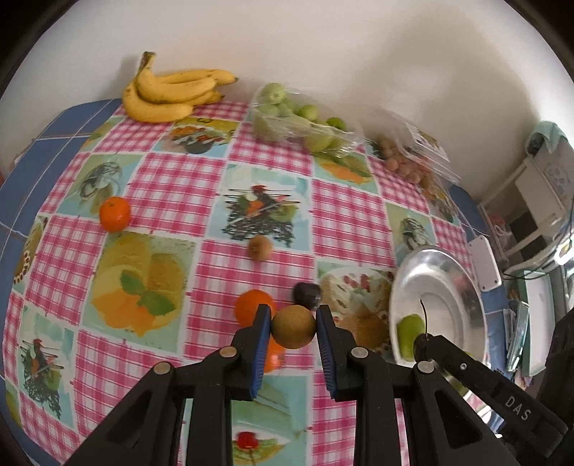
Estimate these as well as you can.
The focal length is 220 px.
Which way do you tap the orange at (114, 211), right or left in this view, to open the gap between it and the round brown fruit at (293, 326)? left
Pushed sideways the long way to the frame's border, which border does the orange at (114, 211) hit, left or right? right
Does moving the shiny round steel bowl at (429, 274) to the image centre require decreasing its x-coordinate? yes
